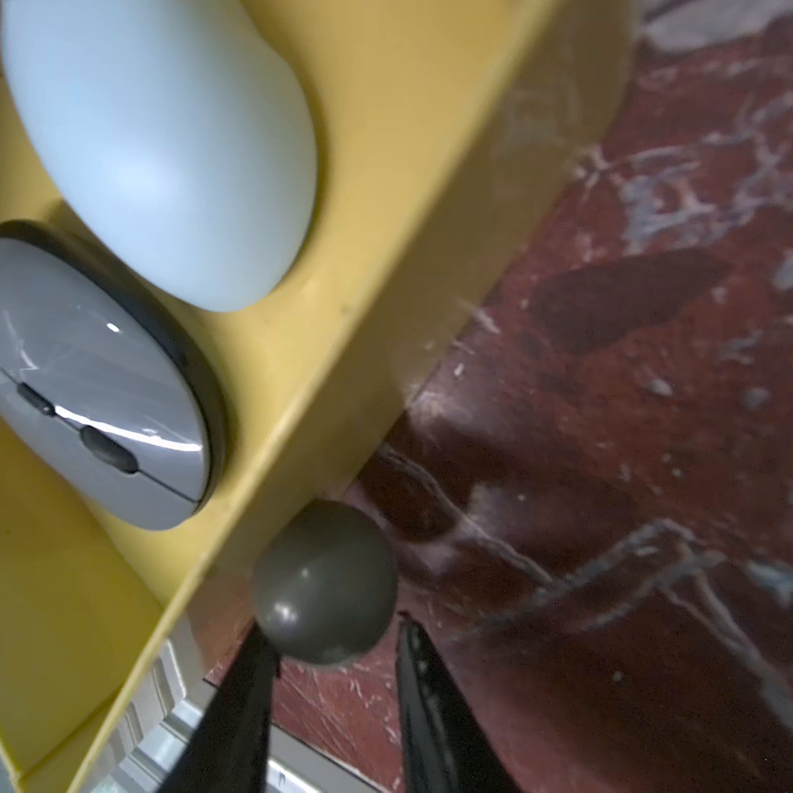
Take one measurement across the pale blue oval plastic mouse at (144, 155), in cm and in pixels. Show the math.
Physical size ≈ 5.5 cm
Opposite edges: (39, 155), (316, 155)
Apparent size = 316 - 39 = 277 px
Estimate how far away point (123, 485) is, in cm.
12.4
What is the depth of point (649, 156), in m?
0.075
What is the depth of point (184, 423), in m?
0.112
